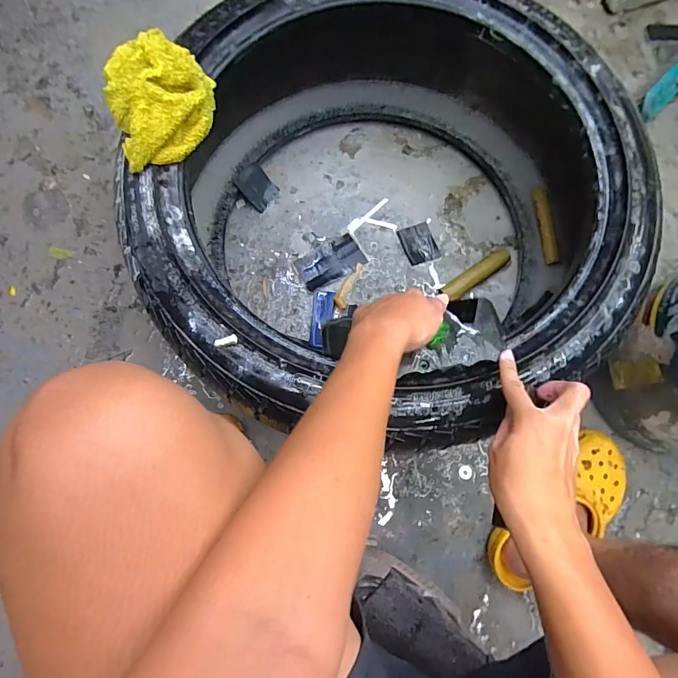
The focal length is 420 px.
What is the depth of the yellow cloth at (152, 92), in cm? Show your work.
Opposite edges: (157, 28), (157, 165)
Physical size ≈ 15.7 cm
Apparent size = 165 − 28 = 137 px
Depth = focal length × physical size ÷ apparent size = 420 × 15.7 ÷ 137 = 48.1 cm
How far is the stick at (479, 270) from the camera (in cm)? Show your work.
Opposite edges: (446, 295), (509, 251)
Physical size ≈ 13.3 cm
Apparent size = √((509 − 446)² + (295 − 251)²) = 77 px
Depth = focal length × physical size ÷ apparent size = 420 × 13.3 ÷ 77 = 72.5 cm
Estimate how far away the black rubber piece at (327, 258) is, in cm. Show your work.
Opposite edges: (300, 280), (359, 246)
Physical size ≈ 12.0 cm
Apparent size = √((359 − 300)² + (280 − 246)²) = 68 px
Depth = focal length × physical size ÷ apparent size = 420 × 12.0 ÷ 68 = 74.1 cm
